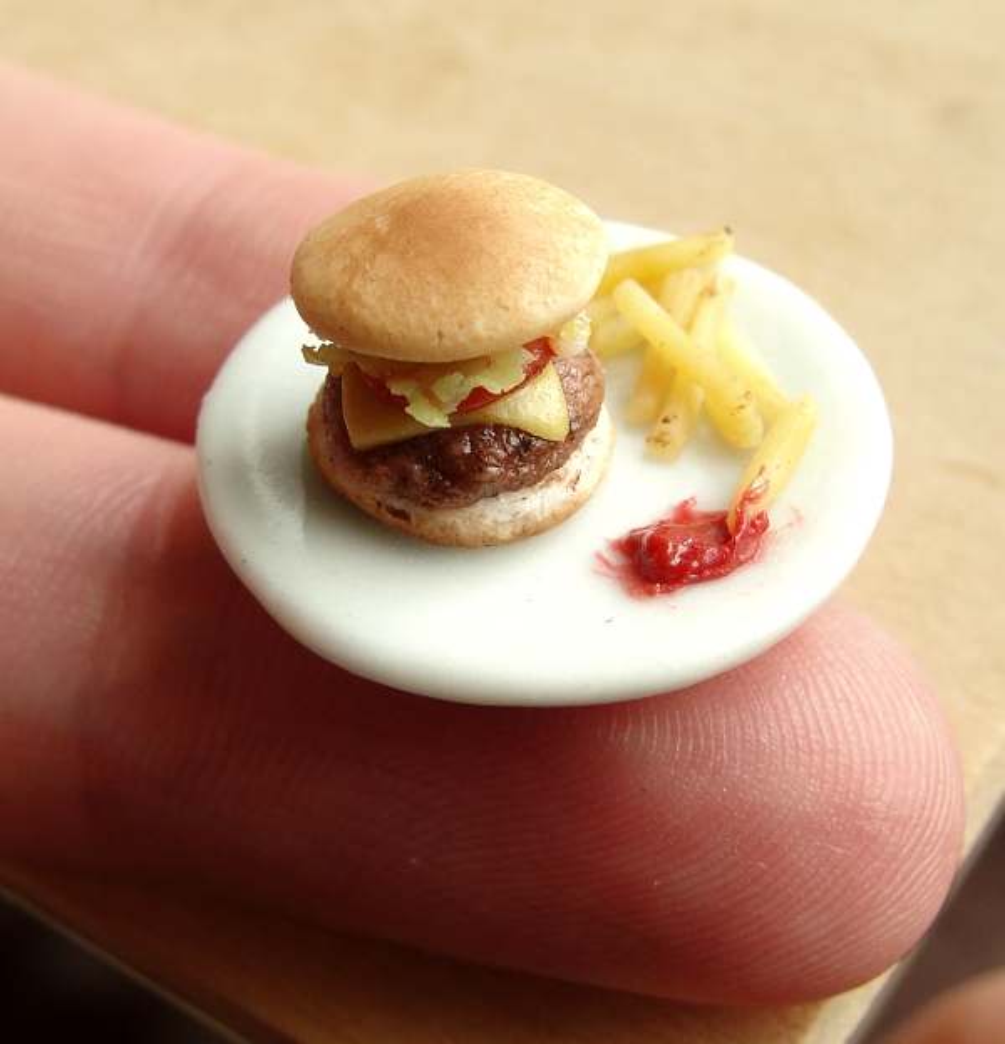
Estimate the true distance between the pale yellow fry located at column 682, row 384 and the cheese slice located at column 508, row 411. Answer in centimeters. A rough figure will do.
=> Roughly 1cm
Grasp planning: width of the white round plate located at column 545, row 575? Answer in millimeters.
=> Roughly 24mm
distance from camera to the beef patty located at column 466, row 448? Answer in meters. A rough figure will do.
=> Roughly 0.06m
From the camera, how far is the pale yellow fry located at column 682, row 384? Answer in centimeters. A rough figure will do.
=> Roughly 7cm
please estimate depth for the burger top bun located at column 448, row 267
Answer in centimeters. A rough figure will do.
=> Roughly 6cm
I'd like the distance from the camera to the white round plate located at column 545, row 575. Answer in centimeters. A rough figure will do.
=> Roughly 7cm
